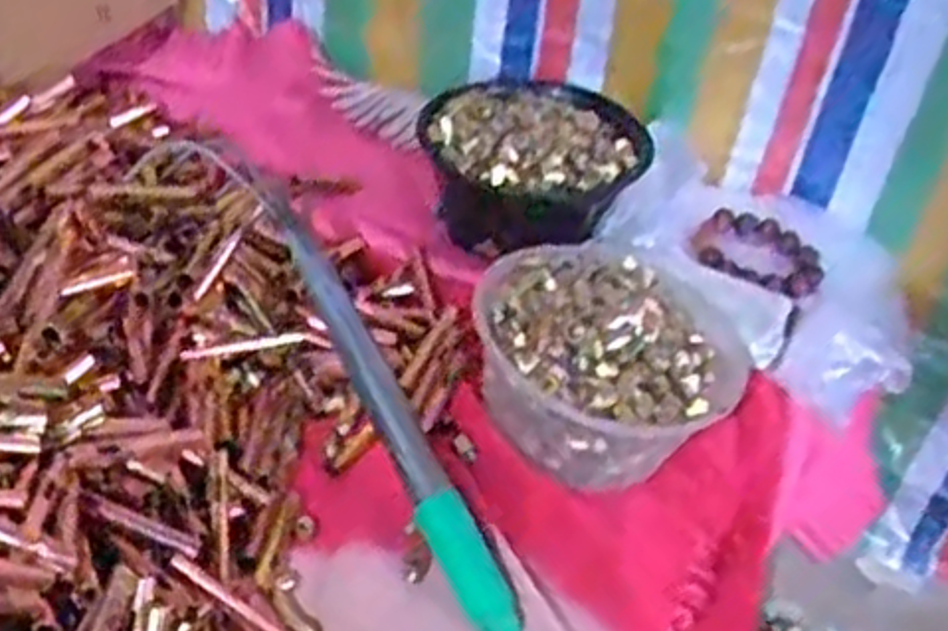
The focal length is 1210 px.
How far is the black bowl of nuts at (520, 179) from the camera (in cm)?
87.9
